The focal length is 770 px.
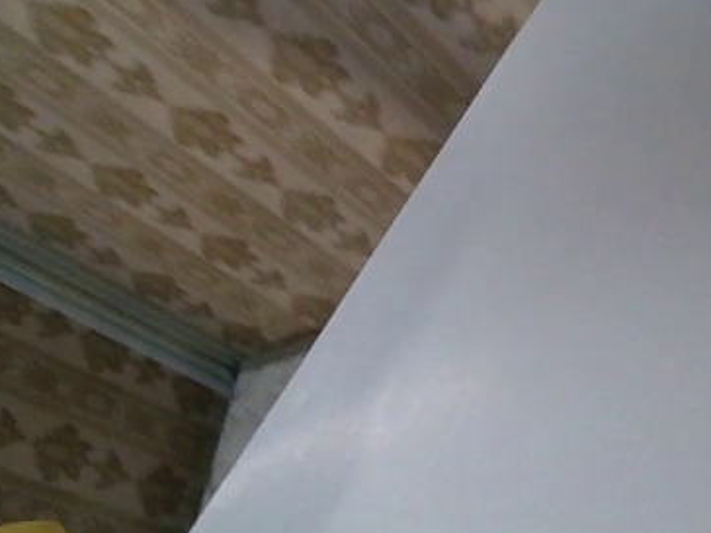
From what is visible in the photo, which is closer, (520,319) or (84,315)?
(520,319)

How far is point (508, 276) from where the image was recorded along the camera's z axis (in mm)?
305

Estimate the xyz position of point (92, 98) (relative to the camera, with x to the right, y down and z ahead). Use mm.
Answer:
(-232, -150, 708)

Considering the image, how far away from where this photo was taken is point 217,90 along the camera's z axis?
26.37 inches

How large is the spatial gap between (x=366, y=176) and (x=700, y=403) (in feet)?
1.63

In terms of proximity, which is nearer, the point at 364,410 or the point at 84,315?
the point at 364,410

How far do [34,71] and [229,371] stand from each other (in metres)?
0.52

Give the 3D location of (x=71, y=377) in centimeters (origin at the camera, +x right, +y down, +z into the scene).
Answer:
(-33.9, 13.4, 96.2)

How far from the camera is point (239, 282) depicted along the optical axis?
0.93 metres

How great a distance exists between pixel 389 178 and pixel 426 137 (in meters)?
0.07

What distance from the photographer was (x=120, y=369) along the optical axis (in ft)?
3.31

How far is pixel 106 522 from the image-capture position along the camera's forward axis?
0.94 meters

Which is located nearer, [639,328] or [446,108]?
[639,328]

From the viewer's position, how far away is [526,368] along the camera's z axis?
28.8 centimetres

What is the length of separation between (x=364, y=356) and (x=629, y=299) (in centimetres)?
10.9

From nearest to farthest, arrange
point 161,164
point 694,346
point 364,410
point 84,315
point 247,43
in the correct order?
point 694,346 → point 364,410 → point 247,43 → point 161,164 → point 84,315

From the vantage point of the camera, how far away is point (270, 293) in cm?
93.7

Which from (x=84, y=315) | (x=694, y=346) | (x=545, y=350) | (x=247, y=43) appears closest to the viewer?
(x=694, y=346)

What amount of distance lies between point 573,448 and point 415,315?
84 millimetres

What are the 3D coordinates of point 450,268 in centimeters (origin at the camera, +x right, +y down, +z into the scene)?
(4.0, 0.1, 31.6)

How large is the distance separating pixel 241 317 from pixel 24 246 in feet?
0.86

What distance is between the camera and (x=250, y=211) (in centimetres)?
80.6

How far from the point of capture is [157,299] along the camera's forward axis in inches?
39.44
